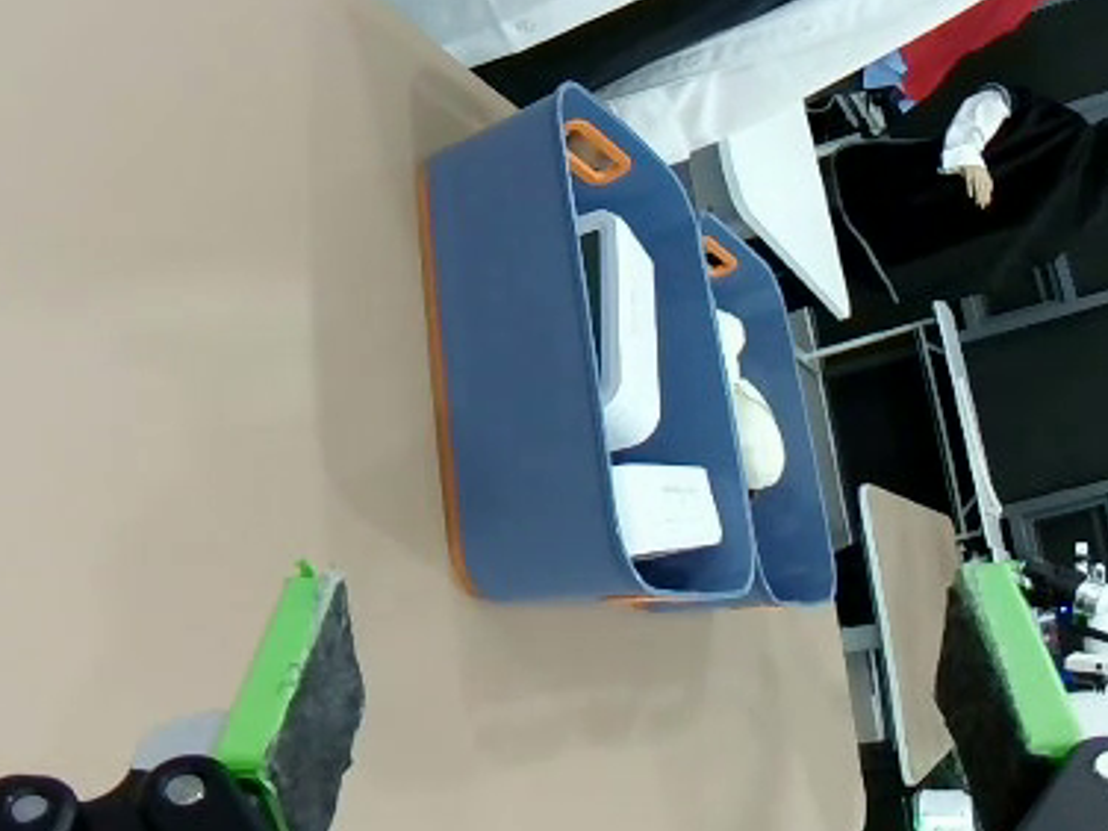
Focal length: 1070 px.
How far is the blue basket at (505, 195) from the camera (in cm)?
54.1
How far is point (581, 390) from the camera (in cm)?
49.5
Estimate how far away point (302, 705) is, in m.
0.113
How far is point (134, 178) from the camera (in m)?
0.386
